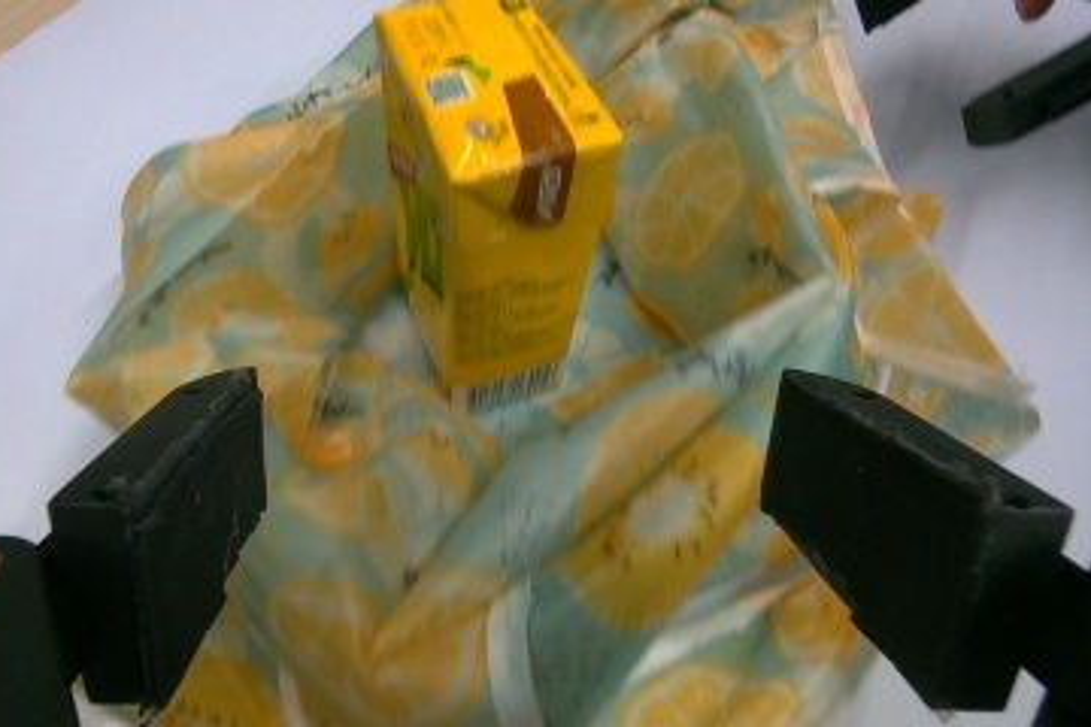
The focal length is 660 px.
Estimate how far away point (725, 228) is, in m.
0.195
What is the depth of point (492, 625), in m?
0.120
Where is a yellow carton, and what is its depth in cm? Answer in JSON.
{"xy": [504, 137], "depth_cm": 13.8}
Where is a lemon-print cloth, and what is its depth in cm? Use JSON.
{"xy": [516, 567], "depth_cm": 12.6}
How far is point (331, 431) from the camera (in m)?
0.153
